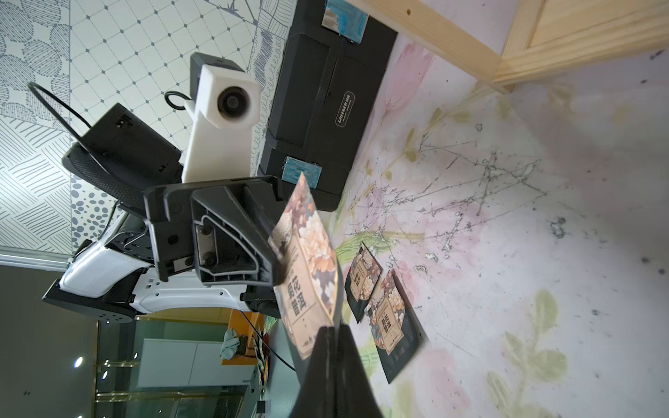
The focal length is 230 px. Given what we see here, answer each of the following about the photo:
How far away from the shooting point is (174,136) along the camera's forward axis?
0.580 meters

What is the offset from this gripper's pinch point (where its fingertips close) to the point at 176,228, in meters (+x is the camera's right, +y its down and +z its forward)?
(-0.111, -0.035, 0.071)

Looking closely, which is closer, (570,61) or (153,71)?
(570,61)

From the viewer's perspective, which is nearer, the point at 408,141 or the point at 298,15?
the point at 408,141

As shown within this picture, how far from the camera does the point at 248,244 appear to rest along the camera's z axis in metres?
0.139

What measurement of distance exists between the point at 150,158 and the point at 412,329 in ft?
0.958

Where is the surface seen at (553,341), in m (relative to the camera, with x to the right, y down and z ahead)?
(0.138, 0.080, 0.145)

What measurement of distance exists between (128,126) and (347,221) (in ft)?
1.139

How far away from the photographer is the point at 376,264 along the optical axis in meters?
0.333

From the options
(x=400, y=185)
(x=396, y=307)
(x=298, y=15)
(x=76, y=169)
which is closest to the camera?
(x=76, y=169)

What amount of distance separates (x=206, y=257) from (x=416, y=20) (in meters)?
0.214

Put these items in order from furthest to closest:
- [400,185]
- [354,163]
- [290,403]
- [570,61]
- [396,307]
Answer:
[290,403], [354,163], [400,185], [396,307], [570,61]

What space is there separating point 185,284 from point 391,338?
352 mm

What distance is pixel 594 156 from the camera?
0.145 meters

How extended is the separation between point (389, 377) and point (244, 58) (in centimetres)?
64.4

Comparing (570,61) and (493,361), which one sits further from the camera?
(493,361)

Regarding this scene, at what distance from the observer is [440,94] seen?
0.943 ft

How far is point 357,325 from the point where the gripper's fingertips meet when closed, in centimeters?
28.5

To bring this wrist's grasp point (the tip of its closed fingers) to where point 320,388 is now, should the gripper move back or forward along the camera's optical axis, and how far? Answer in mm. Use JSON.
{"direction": "back", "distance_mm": 31}

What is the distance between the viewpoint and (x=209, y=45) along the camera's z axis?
0.531 m

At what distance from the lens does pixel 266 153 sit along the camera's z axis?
44.5cm

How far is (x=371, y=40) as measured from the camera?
408mm

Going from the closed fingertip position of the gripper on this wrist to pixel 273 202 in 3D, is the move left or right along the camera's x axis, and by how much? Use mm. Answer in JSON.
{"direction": "left", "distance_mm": 43}

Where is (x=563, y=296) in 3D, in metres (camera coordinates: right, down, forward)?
(0.145, 0.054, 0.145)

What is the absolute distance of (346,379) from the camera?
0.068m

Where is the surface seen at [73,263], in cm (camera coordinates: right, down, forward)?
(-35.2, 7.6, 31.9)

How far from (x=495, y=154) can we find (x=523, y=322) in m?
0.126
